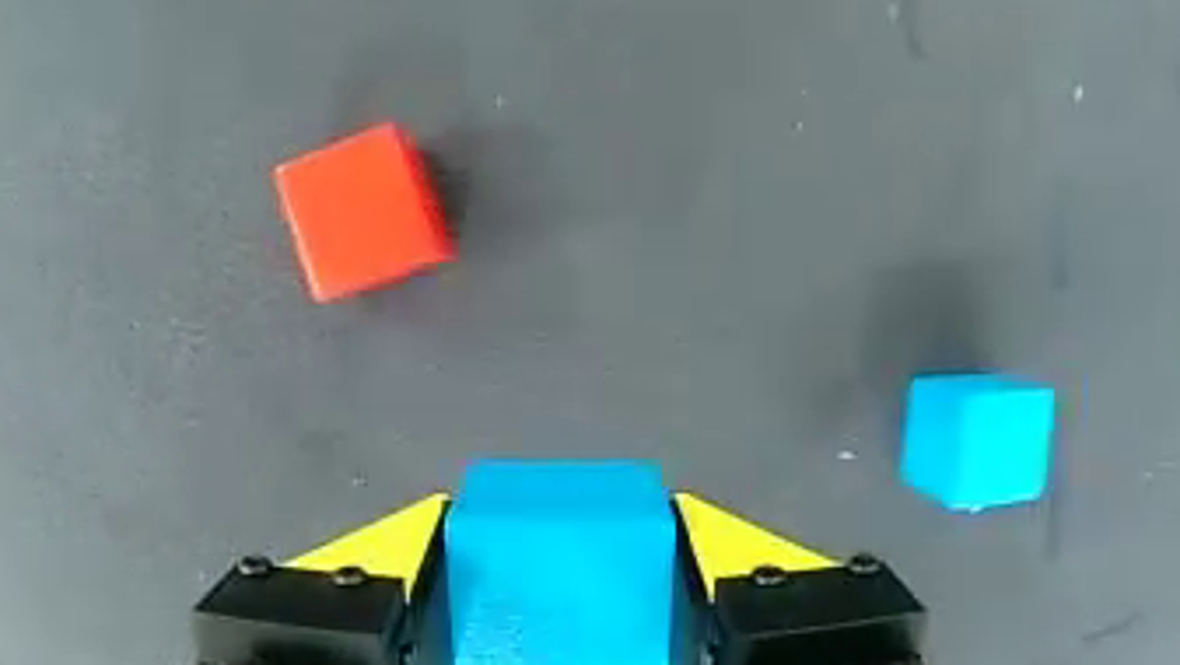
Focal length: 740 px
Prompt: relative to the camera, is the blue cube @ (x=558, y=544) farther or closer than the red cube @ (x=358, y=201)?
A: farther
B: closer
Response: B

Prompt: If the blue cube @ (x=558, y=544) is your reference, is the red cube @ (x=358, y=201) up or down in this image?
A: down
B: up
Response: B

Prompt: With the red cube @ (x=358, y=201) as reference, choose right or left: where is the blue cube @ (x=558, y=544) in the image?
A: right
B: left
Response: A

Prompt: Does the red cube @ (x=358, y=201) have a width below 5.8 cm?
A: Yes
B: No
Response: A

